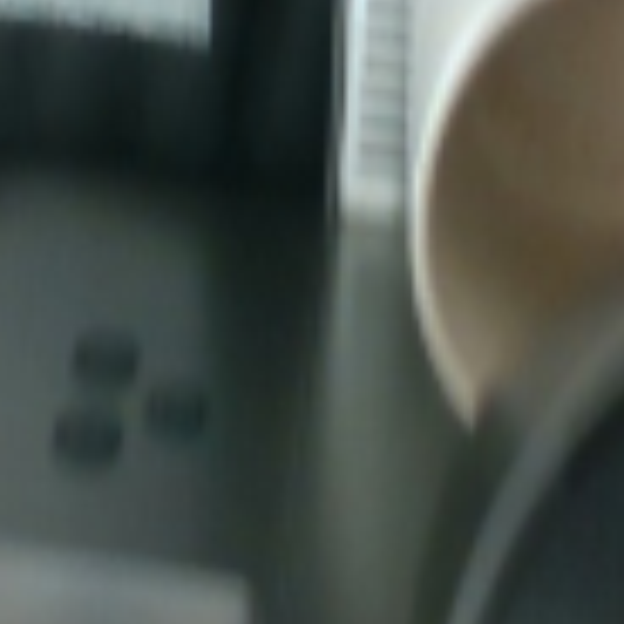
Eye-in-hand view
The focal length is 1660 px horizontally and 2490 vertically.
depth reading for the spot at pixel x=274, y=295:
16.7 inches
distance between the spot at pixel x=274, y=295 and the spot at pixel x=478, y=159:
2.2 inches
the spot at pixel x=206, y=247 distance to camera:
17.2 inches
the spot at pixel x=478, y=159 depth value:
16.1 inches
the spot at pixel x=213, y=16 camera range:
17.7 inches
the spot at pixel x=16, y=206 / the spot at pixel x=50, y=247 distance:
0.7 inches
